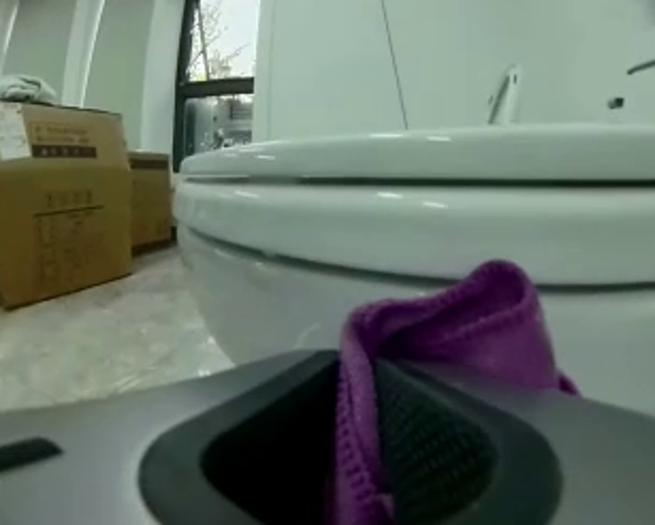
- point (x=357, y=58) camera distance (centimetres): 152.3
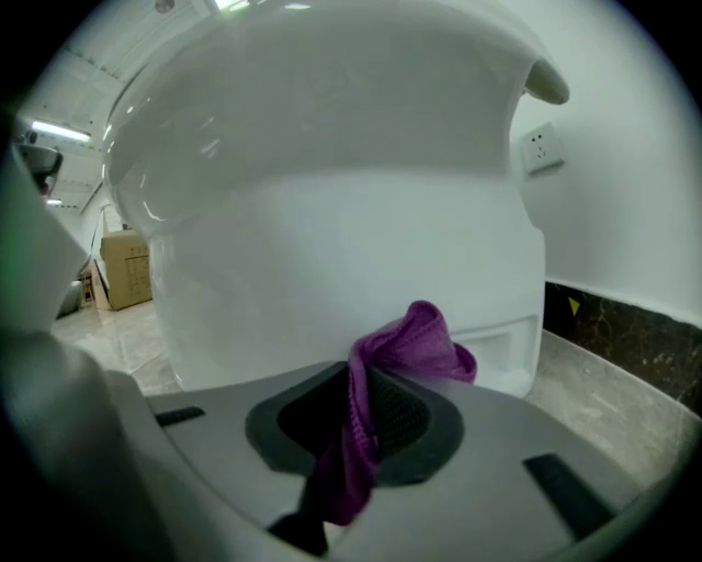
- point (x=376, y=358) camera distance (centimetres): 10.8
